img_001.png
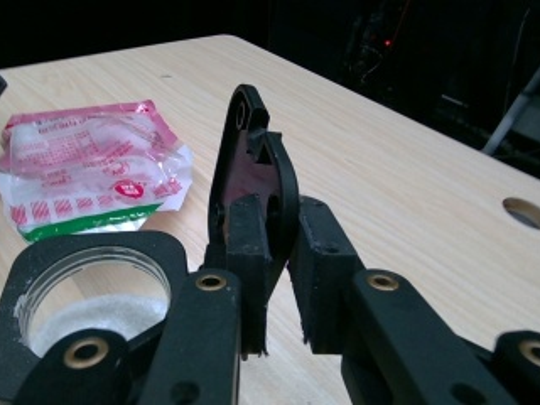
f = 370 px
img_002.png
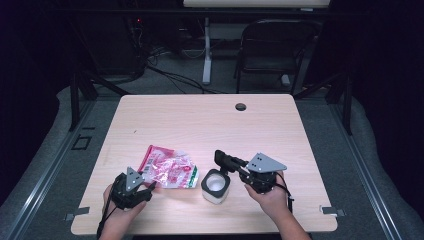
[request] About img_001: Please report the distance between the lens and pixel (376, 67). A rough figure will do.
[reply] 193 cm
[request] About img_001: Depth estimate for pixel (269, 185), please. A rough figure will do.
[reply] 10 cm
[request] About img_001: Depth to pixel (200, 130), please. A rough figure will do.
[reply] 41 cm
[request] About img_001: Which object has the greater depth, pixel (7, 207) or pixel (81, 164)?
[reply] pixel (81, 164)
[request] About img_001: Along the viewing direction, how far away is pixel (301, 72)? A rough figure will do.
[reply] 58 cm
